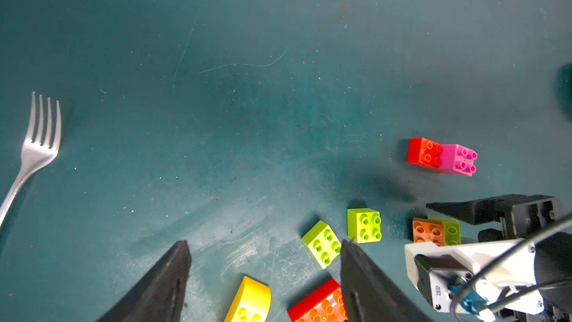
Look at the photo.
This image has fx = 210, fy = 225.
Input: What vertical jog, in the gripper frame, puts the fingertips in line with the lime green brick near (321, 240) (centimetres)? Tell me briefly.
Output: Move the gripper 11.4 centimetres down.
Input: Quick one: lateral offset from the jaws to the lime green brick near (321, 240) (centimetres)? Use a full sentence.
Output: Relative to the jaws, the side-to-side position of the lime green brick near (321, 240) is 6.0 centimetres to the right.
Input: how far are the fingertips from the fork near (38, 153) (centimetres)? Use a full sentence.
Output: From the fingertips, the distance to the fork near (38, 153) comes to 22.7 centimetres.
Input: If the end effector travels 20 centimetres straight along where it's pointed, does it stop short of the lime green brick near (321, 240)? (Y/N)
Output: N
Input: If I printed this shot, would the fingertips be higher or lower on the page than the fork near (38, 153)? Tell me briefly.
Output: The fingertips are lower in the shot.
